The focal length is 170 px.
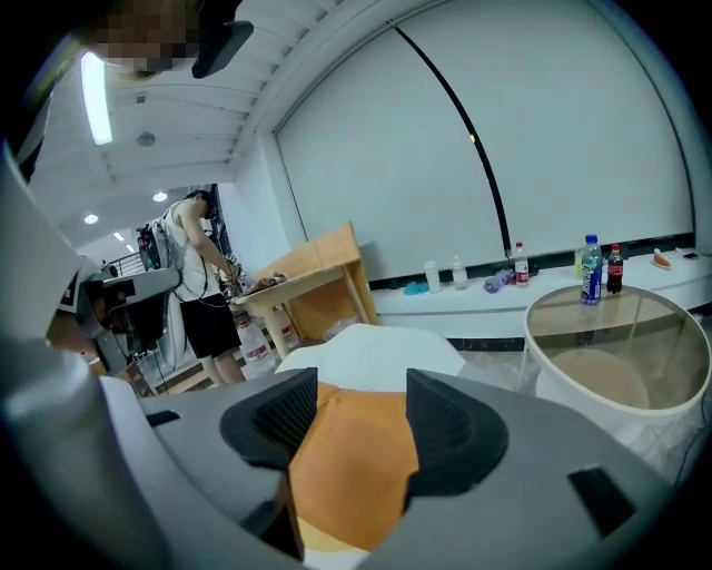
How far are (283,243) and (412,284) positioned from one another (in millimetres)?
1405

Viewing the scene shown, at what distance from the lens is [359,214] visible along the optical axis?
1.302 meters

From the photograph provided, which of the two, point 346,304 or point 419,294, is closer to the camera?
point 419,294

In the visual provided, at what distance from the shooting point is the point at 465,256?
0.950 metres

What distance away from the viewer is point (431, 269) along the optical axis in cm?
98.3

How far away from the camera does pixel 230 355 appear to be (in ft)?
2.763

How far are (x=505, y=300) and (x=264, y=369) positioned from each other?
6.217ft

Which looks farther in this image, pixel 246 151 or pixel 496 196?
pixel 246 151

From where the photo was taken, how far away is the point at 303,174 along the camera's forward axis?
150.1 cm

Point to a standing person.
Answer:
(199, 290)

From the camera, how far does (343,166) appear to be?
1220 millimetres

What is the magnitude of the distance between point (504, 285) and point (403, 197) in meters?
0.840

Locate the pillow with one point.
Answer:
(356, 469)

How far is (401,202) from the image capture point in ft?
3.522

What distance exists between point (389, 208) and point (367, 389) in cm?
113.3

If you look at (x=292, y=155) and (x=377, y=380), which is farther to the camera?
(x=292, y=155)

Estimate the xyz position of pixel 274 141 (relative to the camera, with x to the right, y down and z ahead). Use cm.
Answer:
(-104.3, -178.1, 151.8)

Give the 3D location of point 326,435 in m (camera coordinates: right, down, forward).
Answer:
(-0.075, 0.335, 0.299)

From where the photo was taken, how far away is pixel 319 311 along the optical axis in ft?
5.236
